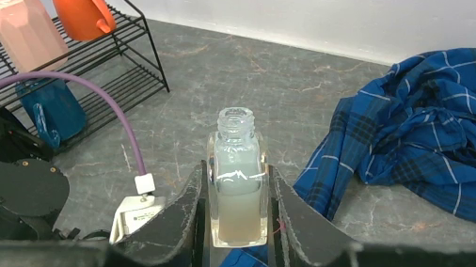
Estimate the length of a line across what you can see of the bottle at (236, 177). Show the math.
True size ≈ 2.0 cm
Edges: (209, 178), (267, 176)
Size in the image = √((267 - 209)² + (178 - 176)²) = 58 px
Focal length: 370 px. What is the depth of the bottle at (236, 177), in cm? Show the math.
Distance = focal length · true size / size in the image = 370 · 2.0 / 58 = 12.8 cm
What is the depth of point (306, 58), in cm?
76.4
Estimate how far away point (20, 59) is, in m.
0.540
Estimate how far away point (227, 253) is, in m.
0.486
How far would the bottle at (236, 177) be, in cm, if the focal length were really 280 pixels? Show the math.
Distance = focal length · true size / size in the image = 280 · 2.0 / 58 = 9.7 cm
